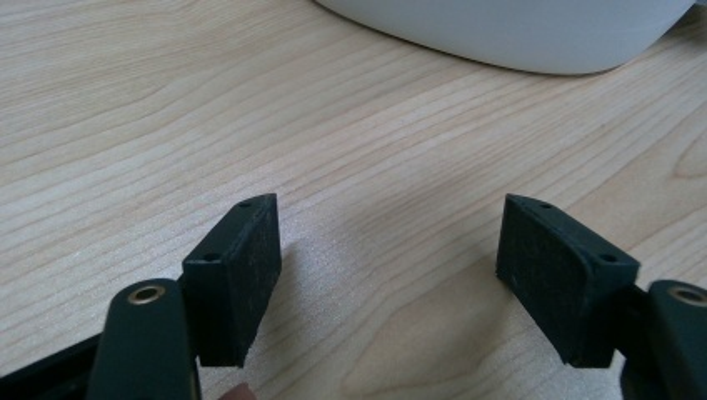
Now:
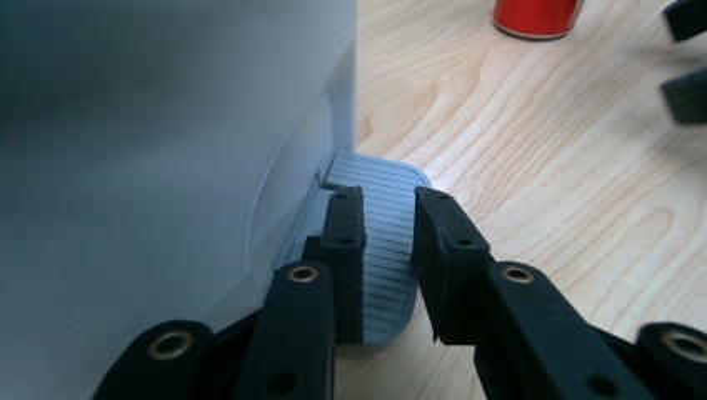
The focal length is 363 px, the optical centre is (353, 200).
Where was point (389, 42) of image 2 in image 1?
out of view
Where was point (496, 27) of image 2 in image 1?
out of view
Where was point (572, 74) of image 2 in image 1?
out of view
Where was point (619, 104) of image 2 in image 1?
out of view
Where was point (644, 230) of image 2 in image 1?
out of view
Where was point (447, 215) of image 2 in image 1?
on the gripper
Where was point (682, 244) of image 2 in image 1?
out of view
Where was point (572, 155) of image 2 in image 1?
out of view
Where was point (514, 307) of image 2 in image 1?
on the gripper
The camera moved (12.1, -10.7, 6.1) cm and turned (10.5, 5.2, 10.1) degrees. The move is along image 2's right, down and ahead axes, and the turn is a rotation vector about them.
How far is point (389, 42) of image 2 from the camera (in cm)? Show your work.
In image 1: out of view, so can't triangulate
Estimated depth ≈ 25.1 cm
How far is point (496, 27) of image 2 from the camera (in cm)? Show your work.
In image 1: out of view, so can't triangulate
Estimated depth ≈ 26.2 cm
